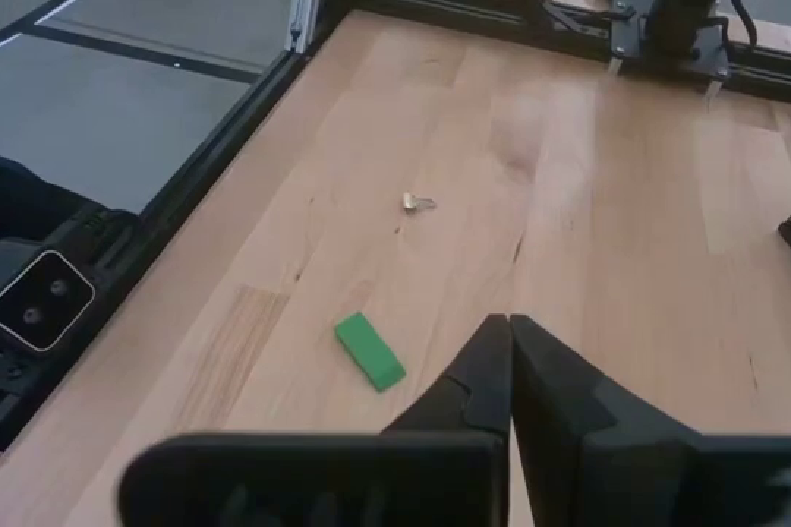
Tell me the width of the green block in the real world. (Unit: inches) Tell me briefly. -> Measured across, the green block comes to 0.8in.
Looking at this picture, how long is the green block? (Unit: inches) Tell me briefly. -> At its longest, the green block measures roughly 2.0in.
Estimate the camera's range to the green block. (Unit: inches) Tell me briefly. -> Measured from the camera, the green block is 11.1in away.
